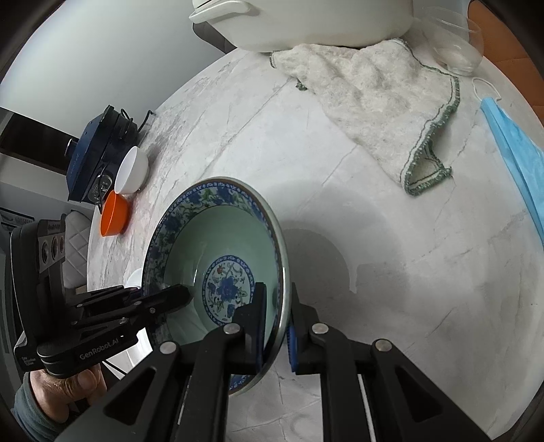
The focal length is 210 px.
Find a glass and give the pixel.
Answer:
(459,44)

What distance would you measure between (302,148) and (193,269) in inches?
6.44

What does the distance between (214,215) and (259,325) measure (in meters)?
0.10

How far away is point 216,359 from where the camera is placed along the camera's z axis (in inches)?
2.38

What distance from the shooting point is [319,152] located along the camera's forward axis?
19.6 centimetres

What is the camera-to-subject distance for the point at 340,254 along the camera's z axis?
169mm

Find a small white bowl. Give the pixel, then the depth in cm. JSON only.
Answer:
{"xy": [132, 170], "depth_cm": 32.3}

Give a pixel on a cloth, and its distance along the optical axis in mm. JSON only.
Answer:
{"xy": [374, 102], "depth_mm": 158}

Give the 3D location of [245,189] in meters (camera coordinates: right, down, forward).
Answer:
(-0.015, -0.026, 0.113)

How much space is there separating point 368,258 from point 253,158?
0.561 feet

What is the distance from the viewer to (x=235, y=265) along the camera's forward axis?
0.524ft

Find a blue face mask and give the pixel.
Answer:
[517,150]

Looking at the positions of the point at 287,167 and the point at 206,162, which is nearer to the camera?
the point at 287,167

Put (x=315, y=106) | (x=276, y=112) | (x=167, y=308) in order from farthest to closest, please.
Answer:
(x=276, y=112), (x=315, y=106), (x=167, y=308)

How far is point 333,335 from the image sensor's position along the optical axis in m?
0.07

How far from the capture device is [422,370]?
4.41 inches

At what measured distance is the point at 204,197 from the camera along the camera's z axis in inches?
5.87

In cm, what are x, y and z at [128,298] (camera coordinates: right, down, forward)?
(-13.6, 5.9, 15.6)

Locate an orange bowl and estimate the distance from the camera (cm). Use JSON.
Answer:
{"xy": [115, 216], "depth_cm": 34.8}

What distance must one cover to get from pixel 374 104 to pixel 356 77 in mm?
43

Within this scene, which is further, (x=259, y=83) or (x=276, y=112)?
(x=259, y=83)

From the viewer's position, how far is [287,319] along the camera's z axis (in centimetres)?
8.4
